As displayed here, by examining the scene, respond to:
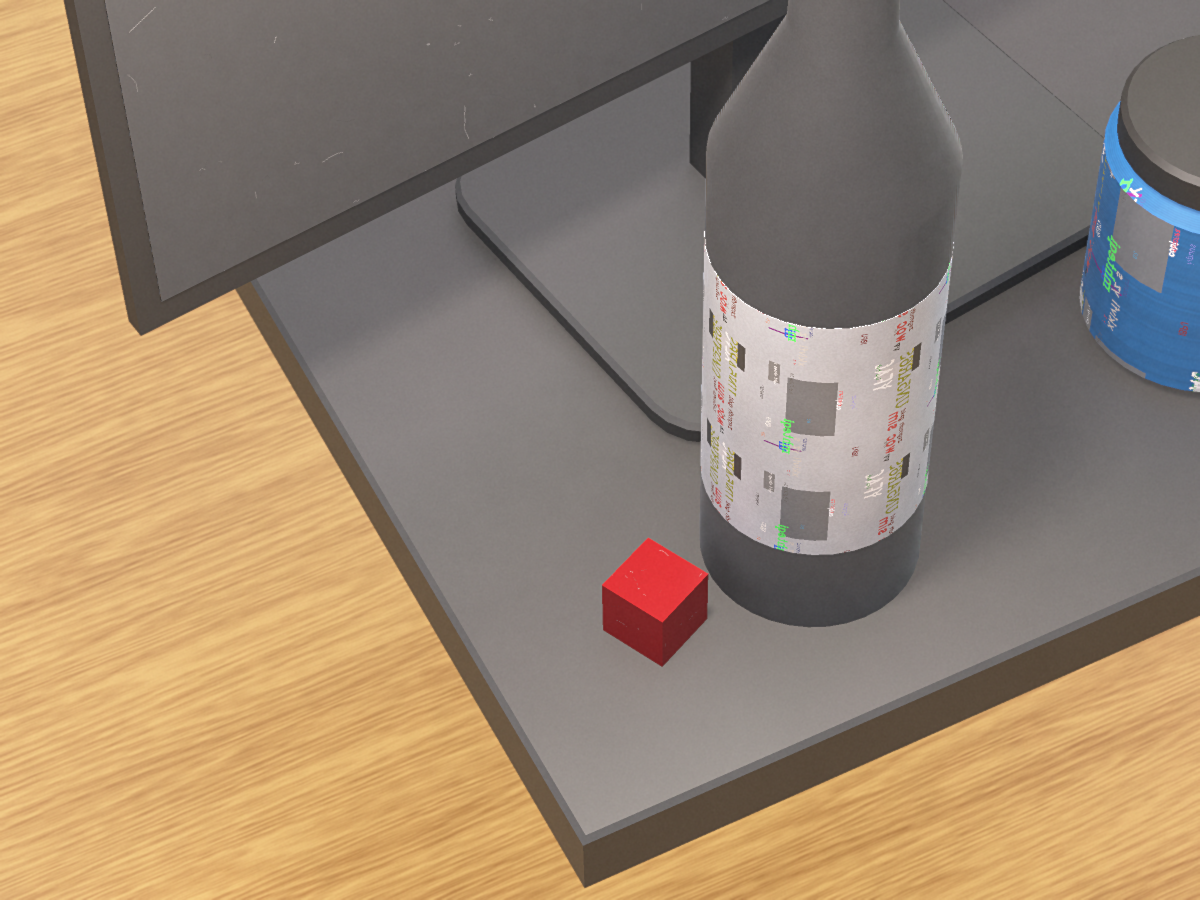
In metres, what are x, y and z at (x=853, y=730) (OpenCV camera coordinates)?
(0.083, 0.092, 0.981)

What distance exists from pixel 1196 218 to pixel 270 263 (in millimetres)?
309

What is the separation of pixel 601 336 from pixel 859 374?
188mm

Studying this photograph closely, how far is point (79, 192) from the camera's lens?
2171 millimetres

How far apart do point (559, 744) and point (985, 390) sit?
8.42 inches

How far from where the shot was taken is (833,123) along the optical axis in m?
0.843

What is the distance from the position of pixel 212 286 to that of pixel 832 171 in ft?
0.728

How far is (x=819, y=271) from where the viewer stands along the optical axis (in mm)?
869

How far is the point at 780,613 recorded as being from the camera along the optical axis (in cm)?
100.0

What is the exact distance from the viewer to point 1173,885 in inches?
70.29

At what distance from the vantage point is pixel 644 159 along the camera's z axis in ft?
3.715

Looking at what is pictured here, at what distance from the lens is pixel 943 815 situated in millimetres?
1819

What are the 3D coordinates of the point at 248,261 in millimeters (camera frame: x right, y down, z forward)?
(-113, -61, 962)

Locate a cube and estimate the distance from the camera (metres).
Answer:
(655,601), 0.980 metres

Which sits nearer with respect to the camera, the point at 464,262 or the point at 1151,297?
the point at 1151,297

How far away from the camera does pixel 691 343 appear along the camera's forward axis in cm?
107.2

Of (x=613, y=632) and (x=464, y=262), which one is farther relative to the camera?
(x=464, y=262)

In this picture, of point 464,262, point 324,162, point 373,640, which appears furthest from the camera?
point 373,640
